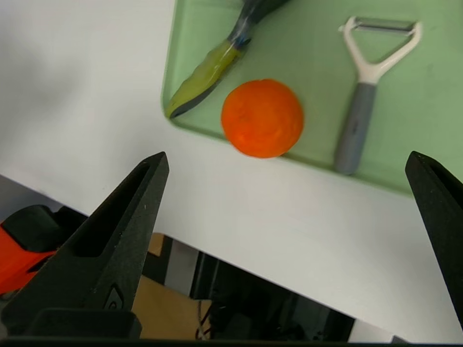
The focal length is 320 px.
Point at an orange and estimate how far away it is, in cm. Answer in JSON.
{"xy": [262, 107], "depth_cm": 26.4}
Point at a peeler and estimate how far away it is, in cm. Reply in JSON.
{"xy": [371, 71], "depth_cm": 29.1}
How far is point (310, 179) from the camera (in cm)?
32.8
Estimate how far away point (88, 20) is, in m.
0.422
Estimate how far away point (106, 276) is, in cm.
7.5
